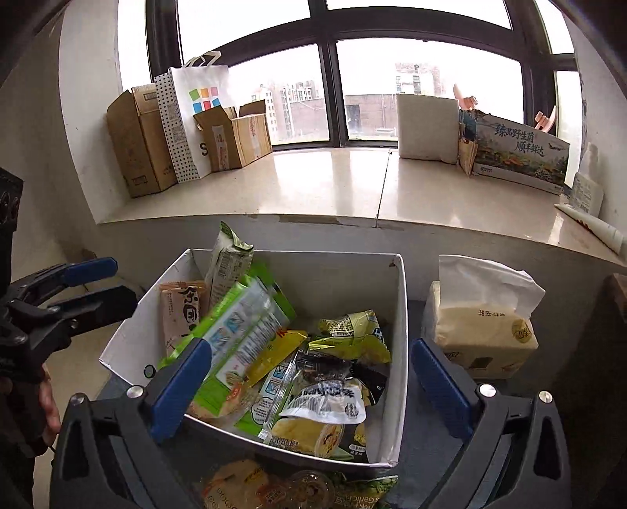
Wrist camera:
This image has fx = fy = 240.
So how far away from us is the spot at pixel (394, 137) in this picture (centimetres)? Approximately 69.5 cm.
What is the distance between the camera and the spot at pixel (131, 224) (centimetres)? It's roughly 49.9 cm from the lens.
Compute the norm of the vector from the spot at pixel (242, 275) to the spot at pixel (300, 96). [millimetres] That's roughly 763 mm.
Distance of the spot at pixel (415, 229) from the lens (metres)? Looks like 0.283 m.
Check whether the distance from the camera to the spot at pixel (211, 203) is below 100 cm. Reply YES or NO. YES
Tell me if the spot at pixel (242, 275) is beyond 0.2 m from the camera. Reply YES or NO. YES
